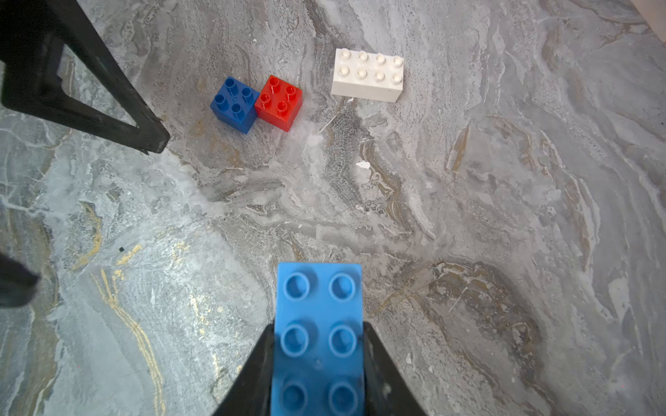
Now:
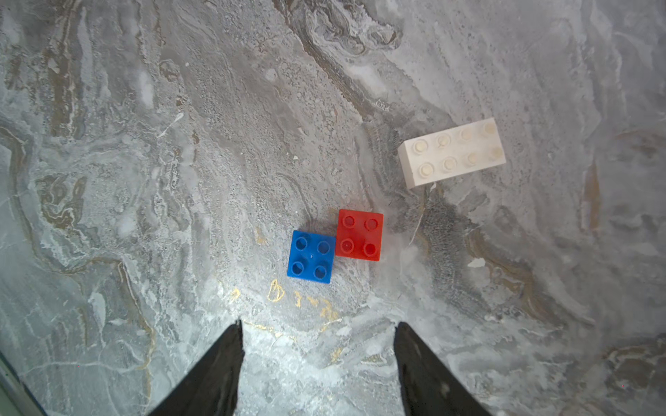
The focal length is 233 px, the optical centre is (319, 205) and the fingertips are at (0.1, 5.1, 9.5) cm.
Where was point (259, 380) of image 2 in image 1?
[153, 193]
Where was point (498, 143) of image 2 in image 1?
[401, 76]
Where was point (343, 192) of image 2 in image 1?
[282, 78]
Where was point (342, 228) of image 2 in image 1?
[266, 86]
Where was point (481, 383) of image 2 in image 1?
[335, 255]
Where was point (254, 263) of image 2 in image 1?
[188, 102]
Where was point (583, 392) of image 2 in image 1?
[410, 287]
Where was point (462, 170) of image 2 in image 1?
[370, 81]
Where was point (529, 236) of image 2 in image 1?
[407, 159]
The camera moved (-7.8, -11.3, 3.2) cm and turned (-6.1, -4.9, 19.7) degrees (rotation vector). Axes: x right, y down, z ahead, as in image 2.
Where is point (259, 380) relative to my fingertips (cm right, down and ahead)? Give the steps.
Match in image 1: (153, 193)
Lens distortion: small, but non-square pixels can throw off triangulation
Depth ≈ 18.2 cm
Right of the camera ≈ -4.7 cm
Down from the camera ≈ 12.8 cm
From the fingertips = (right, down, depth) − fingertips = (-4.7, 12.8, 18.2) − (0.1, 5.1, 9.5) = (-4.8, 7.7, 8.7) cm
Would closing now pinch that exact spot? no
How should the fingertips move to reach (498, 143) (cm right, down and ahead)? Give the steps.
Match in image 1: (401, 76)
Lens distortion: small
With the camera's turn undone = (401, 76) rotated by (6.1, 4.9, -19.7) degrees = (372, 11)
Shift in y = 11 − 143 = -132 px
Pixels from centre = 11 − 205 = -194 px
Depth = (focal length × move down − pixels from centre × move ahead) / shift = (233 × (-11.3) − (-194) × 3.2) / (-132) = (-2632.9 − (-620.8)) / (-132) = -2012.1 / (-132) = 15.2 cm
Right of the camera ≈ 11.7 cm
Down from the camera ≈ -3.8 cm
From the fingertips = (right, down, depth) − fingertips = (11.7, -3.8, 15.2) − (0.1, 5.1, 9.5) = (11.6, -8.9, 5.7) cm
Would closing now pinch that exact spot? no
